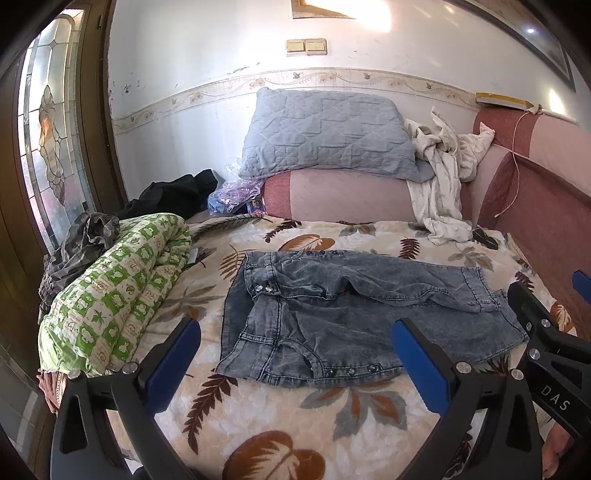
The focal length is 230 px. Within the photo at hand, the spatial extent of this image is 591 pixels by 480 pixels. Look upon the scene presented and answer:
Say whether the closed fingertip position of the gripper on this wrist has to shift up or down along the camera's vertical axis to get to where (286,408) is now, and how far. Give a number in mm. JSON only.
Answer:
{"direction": "down", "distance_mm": 180}

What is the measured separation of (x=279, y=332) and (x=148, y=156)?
116.4 cm

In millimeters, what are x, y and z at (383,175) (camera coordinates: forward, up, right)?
(685, 266, 295)

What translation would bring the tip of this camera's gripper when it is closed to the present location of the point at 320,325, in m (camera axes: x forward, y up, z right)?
(0.238, -0.084, 0.044)

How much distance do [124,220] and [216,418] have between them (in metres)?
0.552

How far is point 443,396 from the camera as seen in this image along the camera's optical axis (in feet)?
0.185

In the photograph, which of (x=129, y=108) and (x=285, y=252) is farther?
(x=129, y=108)

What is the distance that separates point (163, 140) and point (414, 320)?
1258 millimetres

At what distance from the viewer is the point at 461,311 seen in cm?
37.4

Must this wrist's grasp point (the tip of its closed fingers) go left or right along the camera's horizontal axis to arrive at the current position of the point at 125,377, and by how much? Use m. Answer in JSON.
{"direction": "left", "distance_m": 0.063}

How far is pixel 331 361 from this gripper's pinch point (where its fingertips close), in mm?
224

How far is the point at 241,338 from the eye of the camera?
1.167ft

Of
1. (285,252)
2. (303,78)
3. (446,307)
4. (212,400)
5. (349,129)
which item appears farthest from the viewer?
(303,78)

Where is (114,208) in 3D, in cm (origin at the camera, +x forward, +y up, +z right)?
(90.7, 24.8, -96.0)

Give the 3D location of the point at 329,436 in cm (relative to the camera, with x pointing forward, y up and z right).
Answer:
(22.4, -23.9, 4.5)

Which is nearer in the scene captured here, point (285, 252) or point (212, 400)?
point (212, 400)

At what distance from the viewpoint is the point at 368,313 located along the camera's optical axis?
0.404 metres

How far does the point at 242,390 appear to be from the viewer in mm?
287

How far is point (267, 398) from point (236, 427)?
0.065 meters

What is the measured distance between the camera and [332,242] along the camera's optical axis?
649mm

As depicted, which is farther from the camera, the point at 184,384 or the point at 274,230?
the point at 274,230

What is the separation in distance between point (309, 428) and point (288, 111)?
2.824 ft

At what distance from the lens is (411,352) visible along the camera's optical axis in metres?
0.088

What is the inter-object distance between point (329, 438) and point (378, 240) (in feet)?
1.790

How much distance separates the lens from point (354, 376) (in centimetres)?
28.9

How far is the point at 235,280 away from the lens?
19.98 inches

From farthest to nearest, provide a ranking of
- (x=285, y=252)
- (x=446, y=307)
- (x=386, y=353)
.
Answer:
(x=285, y=252)
(x=446, y=307)
(x=386, y=353)
